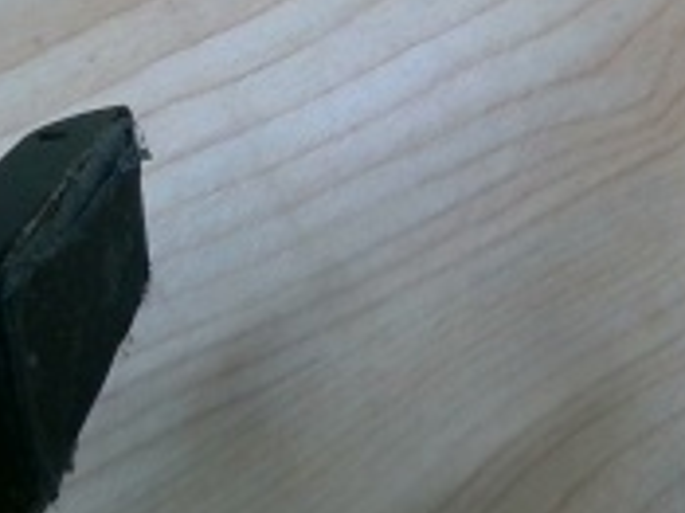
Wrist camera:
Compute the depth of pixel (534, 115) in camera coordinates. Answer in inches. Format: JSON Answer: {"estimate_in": 5}
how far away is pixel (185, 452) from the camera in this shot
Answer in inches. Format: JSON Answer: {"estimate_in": 5}
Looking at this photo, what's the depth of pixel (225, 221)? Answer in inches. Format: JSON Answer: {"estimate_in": 5}
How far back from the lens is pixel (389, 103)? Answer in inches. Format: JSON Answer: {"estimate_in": 5}
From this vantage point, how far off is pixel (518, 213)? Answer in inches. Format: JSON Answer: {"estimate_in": 5}
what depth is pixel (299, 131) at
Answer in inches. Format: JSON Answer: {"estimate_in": 5}
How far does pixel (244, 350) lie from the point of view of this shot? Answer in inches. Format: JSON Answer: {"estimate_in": 5}
